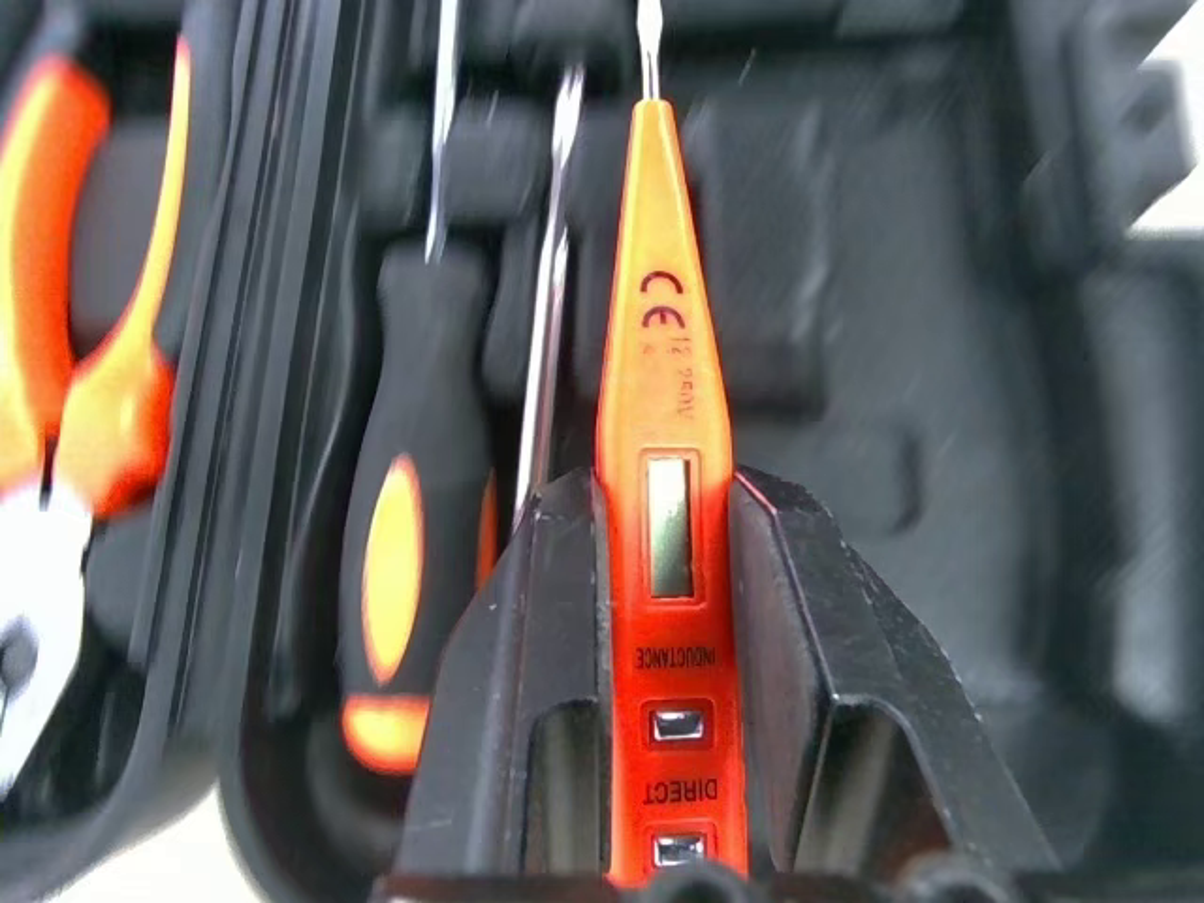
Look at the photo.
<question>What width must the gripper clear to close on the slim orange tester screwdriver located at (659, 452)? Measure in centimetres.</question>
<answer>1.5 cm.</answer>
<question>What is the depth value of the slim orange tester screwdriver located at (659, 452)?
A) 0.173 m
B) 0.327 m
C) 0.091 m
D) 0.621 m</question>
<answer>C</answer>
